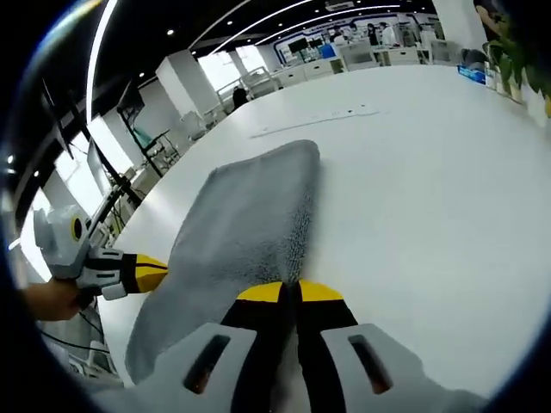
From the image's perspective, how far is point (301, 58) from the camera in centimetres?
424.5

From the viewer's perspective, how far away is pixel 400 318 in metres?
0.078

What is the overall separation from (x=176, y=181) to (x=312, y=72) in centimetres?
241.4

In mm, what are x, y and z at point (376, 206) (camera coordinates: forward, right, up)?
(145, 79, -5)

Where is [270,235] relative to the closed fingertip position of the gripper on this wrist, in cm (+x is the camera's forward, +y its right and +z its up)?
(1.5, -2.3, 2.8)

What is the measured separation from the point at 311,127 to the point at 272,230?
0.238 meters

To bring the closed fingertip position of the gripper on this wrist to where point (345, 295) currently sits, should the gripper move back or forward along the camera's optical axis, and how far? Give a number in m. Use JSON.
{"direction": "back", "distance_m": 0.021}

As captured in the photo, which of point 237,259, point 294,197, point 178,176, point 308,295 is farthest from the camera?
point 178,176

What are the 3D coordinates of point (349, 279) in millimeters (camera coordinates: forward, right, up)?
(114, 44, -54)

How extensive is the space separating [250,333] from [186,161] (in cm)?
65.1

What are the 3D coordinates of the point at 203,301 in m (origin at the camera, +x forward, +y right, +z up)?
(0.125, -0.069, -0.085)

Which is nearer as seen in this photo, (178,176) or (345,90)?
(345,90)

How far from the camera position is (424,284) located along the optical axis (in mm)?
84

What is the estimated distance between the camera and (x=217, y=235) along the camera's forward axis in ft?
0.559

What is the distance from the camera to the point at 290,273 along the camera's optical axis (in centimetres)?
11.8

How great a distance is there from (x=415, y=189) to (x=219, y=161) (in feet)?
1.248

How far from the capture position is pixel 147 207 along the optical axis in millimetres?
439

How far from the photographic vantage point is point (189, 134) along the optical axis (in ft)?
9.648

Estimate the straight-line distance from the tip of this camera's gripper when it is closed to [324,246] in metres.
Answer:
0.030

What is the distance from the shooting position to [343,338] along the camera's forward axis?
0.050 meters

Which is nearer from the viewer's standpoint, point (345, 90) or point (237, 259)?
point (237, 259)

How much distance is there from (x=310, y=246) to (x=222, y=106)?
306.1 cm

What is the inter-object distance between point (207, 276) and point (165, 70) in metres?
4.963

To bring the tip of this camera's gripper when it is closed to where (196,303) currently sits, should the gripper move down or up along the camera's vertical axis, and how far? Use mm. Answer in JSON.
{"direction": "down", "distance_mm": 33}

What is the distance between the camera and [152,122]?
3.427 meters

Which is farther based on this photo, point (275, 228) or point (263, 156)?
point (263, 156)

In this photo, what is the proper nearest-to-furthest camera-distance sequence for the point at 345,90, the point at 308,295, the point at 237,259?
the point at 308,295
the point at 237,259
the point at 345,90
